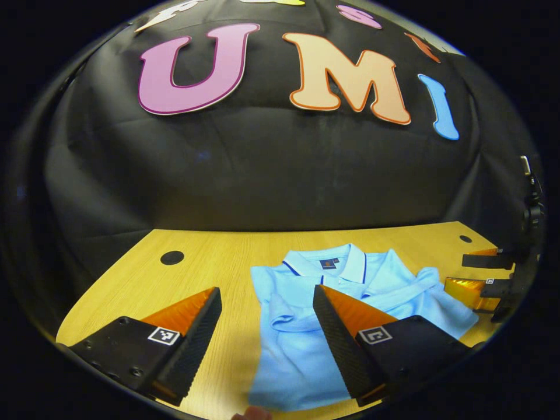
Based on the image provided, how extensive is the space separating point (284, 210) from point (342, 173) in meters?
0.164

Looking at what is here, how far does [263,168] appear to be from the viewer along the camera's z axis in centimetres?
38.5

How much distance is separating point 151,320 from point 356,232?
458 mm

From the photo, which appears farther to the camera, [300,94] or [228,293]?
[300,94]

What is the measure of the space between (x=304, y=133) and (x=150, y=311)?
18.36 inches

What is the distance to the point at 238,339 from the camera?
0.168 metres

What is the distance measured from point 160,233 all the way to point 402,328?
51.5cm

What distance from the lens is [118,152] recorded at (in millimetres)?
312

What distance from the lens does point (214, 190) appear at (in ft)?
1.284

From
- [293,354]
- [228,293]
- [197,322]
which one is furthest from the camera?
[228,293]

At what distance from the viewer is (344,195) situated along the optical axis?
0.423 metres

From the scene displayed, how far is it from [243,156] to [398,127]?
40.1 centimetres

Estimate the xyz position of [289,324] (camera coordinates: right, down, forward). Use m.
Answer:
(0.014, 0.159, 0.190)

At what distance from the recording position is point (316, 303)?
13.5cm

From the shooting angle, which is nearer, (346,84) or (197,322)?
(197,322)

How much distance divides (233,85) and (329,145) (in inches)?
10.09

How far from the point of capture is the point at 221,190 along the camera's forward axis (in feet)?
1.291

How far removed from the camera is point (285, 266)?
30.8 cm

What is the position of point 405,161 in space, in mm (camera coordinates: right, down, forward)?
(340, -150, 405)

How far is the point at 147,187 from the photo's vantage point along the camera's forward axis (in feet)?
1.199

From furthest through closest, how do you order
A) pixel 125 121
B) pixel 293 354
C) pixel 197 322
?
pixel 125 121, pixel 293 354, pixel 197 322

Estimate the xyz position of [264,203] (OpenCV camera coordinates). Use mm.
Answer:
(-34, -16, 414)
